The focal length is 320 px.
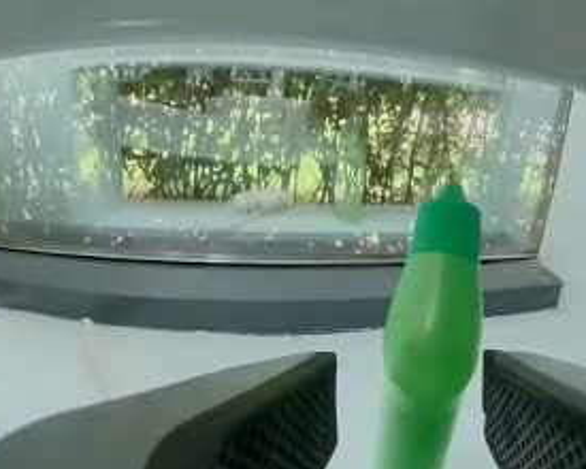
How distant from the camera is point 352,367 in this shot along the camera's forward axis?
0.330m

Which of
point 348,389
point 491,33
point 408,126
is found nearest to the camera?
point 491,33

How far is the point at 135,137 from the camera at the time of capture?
0.445 m

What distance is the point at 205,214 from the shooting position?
479 millimetres

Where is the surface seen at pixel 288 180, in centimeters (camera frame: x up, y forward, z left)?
(7.4, 45.4, 0.7)

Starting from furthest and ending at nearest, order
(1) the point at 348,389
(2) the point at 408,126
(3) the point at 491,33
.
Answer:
(2) the point at 408,126 > (1) the point at 348,389 > (3) the point at 491,33

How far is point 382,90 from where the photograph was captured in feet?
1.277

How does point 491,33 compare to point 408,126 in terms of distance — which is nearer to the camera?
point 491,33

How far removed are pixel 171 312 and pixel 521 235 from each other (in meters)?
0.507

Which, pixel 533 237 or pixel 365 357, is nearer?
pixel 365 357

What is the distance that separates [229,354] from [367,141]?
0.312 m

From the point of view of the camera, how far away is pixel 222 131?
0.432 metres

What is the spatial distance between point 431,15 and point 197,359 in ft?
1.253

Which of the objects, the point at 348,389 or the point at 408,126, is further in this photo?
the point at 408,126

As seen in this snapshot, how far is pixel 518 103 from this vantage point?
0.363 meters

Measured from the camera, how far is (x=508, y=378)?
0.270 feet

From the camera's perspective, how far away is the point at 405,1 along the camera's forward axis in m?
0.178

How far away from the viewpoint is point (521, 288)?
36.3cm

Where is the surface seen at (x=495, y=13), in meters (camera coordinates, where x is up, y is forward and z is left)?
(0.165, 0.170, -0.136)

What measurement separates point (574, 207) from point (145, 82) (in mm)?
618

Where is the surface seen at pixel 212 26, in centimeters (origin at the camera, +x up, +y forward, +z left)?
(13.5, 20.2, 6.3)

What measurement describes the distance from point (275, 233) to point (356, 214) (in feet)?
0.388

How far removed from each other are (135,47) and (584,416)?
0.296 meters
